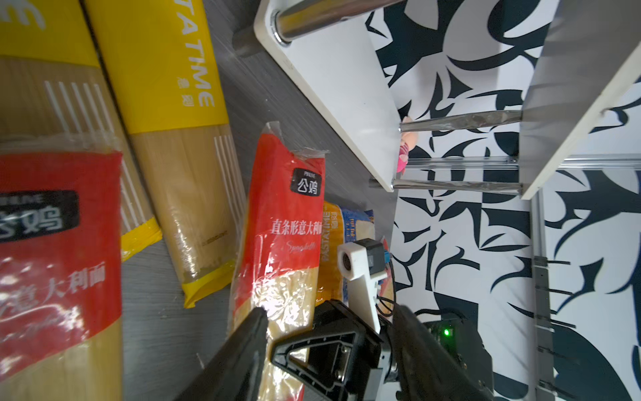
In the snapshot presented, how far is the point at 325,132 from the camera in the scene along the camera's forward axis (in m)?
0.428

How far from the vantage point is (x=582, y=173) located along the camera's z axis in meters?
0.725

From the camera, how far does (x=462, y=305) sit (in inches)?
29.44

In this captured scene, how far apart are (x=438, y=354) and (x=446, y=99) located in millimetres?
737

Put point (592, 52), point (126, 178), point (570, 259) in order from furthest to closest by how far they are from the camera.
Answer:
point (570, 259)
point (592, 52)
point (126, 178)

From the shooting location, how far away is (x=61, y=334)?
123 mm

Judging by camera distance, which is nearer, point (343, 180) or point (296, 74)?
point (296, 74)

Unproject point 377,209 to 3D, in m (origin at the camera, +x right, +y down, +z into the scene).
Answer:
(0.155, 0.051, 0.711)

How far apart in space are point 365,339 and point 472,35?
1.971 ft

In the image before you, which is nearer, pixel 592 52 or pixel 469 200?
pixel 592 52

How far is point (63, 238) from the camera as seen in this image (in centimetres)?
11.9

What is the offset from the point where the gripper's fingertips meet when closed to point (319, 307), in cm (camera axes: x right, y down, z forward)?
(-0.9, 7.6, 16.8)

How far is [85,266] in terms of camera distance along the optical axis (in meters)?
0.129

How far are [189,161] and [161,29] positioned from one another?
0.097 m

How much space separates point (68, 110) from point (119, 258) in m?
0.092

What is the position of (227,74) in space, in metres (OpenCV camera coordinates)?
(-0.113, -0.122, 0.250)

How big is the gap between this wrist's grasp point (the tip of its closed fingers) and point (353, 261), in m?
0.141

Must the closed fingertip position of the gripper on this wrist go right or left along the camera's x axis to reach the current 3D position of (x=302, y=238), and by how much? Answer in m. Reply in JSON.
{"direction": "left", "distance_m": 0.023}

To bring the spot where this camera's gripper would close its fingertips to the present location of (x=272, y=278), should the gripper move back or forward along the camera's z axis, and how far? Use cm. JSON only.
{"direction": "forward", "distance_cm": 9.7}

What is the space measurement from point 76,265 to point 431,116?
82.2 centimetres

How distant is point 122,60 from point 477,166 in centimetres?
101.1

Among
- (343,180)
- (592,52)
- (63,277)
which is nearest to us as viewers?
(63,277)

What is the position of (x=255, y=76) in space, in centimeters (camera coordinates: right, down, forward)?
(-9.2, -13.7, 28.3)

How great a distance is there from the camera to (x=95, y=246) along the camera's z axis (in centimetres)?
13.2

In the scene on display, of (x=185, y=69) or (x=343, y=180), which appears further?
(x=343, y=180)

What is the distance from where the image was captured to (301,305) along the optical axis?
211mm

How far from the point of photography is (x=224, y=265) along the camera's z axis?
0.766 feet
